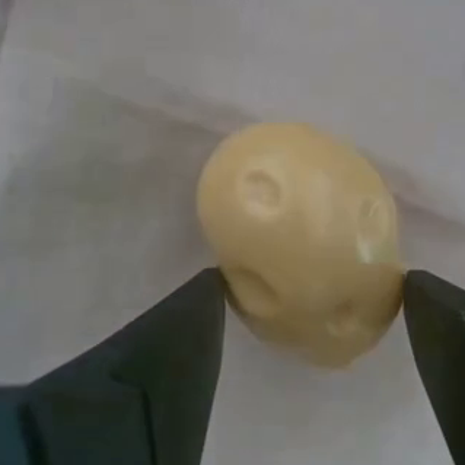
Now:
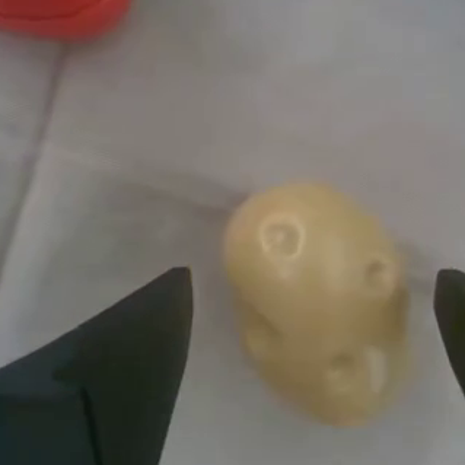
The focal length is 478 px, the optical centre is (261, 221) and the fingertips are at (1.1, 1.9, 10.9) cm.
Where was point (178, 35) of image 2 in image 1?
out of view
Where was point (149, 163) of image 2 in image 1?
[121, 74]
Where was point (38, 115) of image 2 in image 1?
out of view
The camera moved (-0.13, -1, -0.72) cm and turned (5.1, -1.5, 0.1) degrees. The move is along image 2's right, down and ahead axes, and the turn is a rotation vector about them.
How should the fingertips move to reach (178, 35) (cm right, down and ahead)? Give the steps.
Match in image 1: out of view, so can't triangulate
Depth ≈ 12.1 cm
Right of the camera = (x - centre x) · depth / focal length = (178 - 261) · 12.1 / 478 = -2.1 cm
Down from the camera = (y - centre y) · depth / focal length = (35 - 221) · 12.1 / 478 = -4.7 cm
Offset = (right, down, depth) - fingertips = (-2.1, -4.7, 12.1) - (1.1, 1.9, 10.9) = (-3.2, -6.6, 1.2) cm
Between the fingers? no
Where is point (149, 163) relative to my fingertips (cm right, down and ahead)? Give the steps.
Match in image 1: (121, 74)
Lens distortion: small
With the camera's turn undone = (121, 74) rotated by (-5.1, 1.5, -0.1) degrees = (137, 121)
Disparity in y = 121 - 163 = -42 px
Pixels from centre = 121 - 221 = -100 px
Depth = (focal length · move down - pixels from centre · move ahead) / disparity = (478 · (-1) - (-100) · (-0.72)) / (-42) = (-478 - 72) / (-42) = -550 / (-42) = 13.1 cm
Right of the camera = (x - centre x) · depth / focal length = (149 - 261) · 13.1 / 478 = -3.1 cm
Down from the camera = (y - centre y) · depth / focal length = (163 - 221) · 13.1 / 478 = -1.6 cm
Offset = (right, down, depth) - fingertips = (-3.1, -1.6, 13.1) - (1.1, 1.9, 10.9) = (-4.2, -3.5, 2.2) cm
Between the fingers? no
